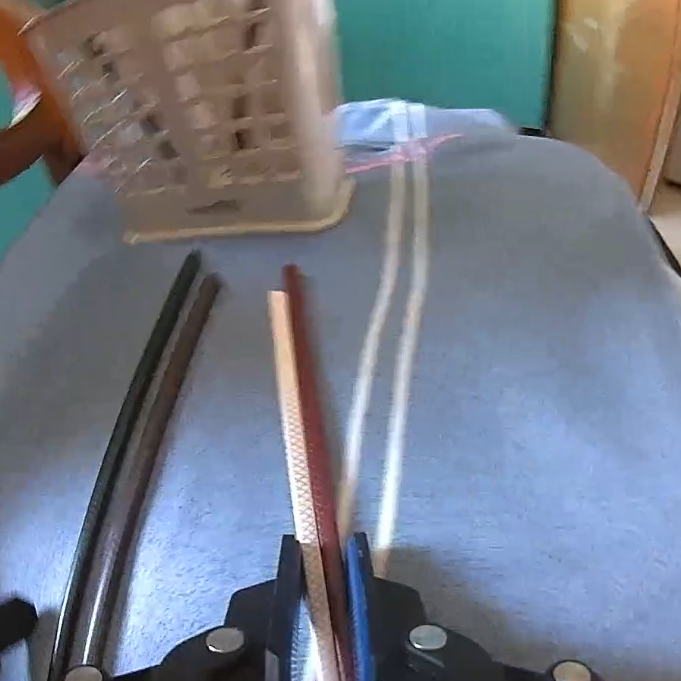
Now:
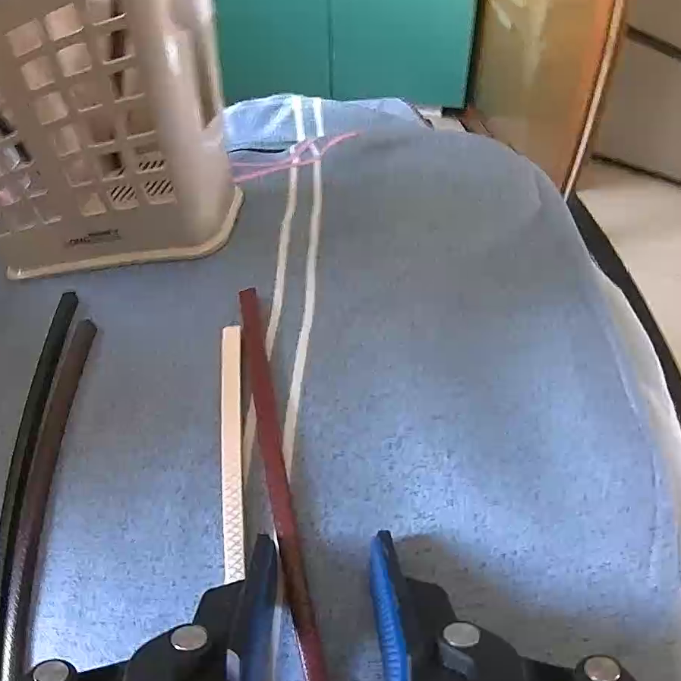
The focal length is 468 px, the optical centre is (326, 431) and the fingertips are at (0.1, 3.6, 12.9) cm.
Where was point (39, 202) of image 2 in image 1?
[166, 169]
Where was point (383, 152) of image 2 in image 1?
[481, 153]
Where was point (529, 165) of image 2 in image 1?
[611, 173]
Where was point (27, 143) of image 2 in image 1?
[161, 116]
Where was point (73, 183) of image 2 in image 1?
[201, 155]
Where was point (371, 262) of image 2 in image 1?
[471, 245]
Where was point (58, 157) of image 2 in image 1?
[191, 130]
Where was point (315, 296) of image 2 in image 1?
[420, 270]
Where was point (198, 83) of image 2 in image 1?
[320, 78]
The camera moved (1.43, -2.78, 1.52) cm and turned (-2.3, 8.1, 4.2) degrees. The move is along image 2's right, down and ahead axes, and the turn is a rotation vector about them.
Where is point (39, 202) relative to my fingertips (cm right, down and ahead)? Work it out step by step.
Match in image 1: (166, 169)
Lens distortion: too large to triangulate
Depth ≈ 17.0 cm
Right of the camera ≈ -13.6 cm
Down from the camera ≈ -10.8 cm
Offset = (right, down, depth) − fingertips = (-13.6, -10.8, 17.0) − (0.1, 3.6, 12.9) = (-13.7, -14.4, 4.1) cm
Would the fingertips close on that exact spot? no
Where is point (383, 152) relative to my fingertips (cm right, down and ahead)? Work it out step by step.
Match in image 1: (481, 153)
Lens distortion: too large to triangulate
Depth ≈ 20.6 cm
Right of the camera ≈ 2.9 cm
Down from the camera ≈ -14.1 cm
Offset = (right, down, depth) − fingertips = (2.9, -14.1, 20.6) − (0.1, 3.6, 12.9) = (2.8, -17.7, 7.7) cm
Would the fingertips close on that exact spot? no
